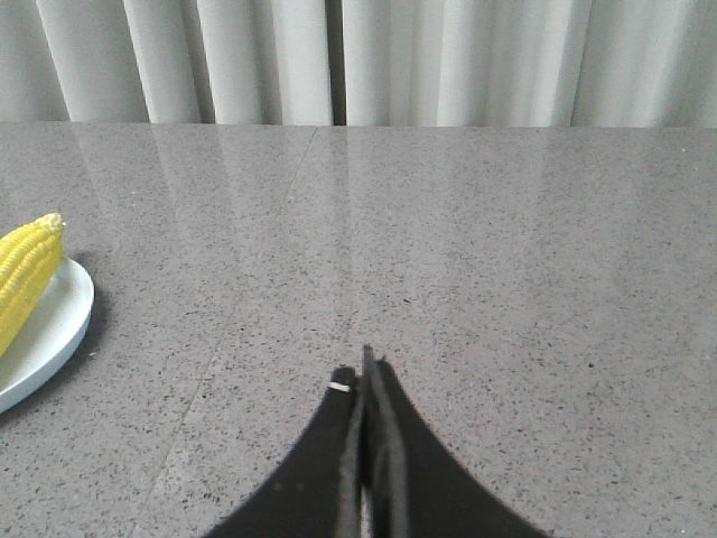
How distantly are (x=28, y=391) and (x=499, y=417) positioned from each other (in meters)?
0.272

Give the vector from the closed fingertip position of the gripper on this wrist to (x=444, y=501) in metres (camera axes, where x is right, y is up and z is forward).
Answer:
(0.008, 0.002, -0.049)

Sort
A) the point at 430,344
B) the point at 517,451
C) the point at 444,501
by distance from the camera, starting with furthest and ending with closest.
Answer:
the point at 430,344
the point at 517,451
the point at 444,501

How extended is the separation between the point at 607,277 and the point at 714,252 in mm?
99

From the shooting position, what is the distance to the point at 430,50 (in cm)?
66.8

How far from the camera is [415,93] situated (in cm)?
70.4

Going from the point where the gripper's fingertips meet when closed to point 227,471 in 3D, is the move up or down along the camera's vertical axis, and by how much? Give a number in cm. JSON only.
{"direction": "down", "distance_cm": 7.9}

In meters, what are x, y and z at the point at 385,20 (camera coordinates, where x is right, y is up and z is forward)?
(0.037, 0.278, 0.657)

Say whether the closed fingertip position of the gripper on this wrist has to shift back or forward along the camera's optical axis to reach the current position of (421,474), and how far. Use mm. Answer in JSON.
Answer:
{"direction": "back", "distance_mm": 43}

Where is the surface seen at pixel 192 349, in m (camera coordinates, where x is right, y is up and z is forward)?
(-0.107, -0.061, 0.363)

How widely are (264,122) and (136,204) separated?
0.268 meters

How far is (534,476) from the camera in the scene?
0.278 m

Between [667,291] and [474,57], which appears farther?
[474,57]

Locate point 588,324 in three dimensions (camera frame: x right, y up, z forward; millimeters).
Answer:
(157, -46, 372)

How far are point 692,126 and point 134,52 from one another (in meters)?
0.709

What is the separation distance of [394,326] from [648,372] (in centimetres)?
15.6

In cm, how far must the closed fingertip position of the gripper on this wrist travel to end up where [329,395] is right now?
2.0

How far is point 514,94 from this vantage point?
26.96 inches

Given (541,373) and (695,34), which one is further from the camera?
(695,34)

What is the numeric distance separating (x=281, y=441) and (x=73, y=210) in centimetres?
35.8

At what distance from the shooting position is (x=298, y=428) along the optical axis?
30.6 centimetres

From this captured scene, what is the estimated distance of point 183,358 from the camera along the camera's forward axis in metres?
0.356

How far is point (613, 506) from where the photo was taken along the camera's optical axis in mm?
264

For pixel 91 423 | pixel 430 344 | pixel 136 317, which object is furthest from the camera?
pixel 136 317

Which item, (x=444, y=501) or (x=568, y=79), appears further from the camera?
(x=568, y=79)

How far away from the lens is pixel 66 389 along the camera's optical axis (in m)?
0.336

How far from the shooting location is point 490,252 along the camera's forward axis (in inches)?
17.71
